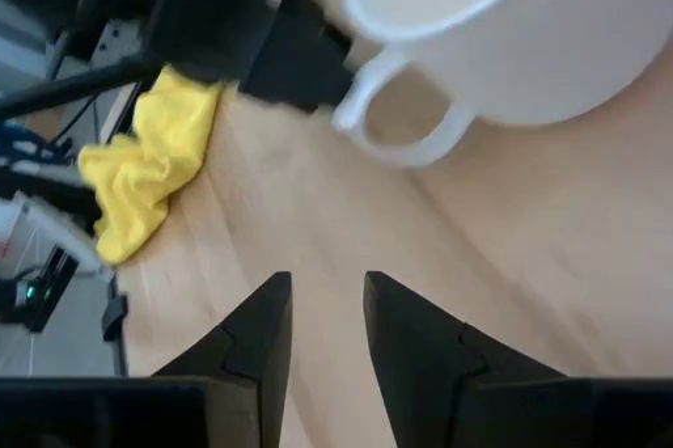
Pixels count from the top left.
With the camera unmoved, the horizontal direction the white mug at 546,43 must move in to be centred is left.
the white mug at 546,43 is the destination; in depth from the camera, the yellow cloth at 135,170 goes closer
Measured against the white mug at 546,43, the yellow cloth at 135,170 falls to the left in the image.
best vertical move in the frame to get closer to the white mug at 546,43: up
